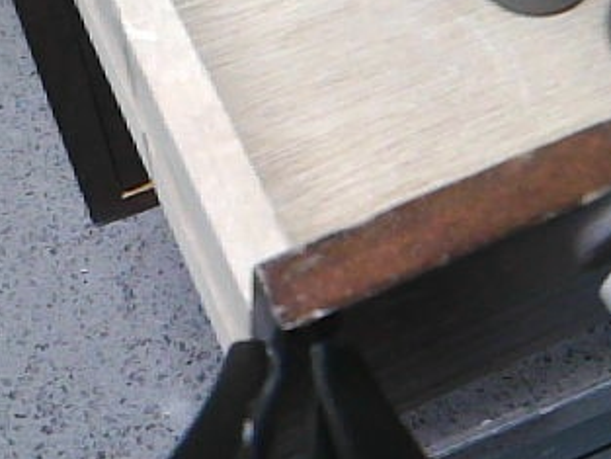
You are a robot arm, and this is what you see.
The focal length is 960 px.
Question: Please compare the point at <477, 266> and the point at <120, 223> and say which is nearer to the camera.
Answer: the point at <477, 266>

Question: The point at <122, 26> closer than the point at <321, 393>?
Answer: no

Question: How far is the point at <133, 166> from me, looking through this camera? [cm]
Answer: 31.1 centimetres

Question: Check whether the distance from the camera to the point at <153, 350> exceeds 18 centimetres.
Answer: yes

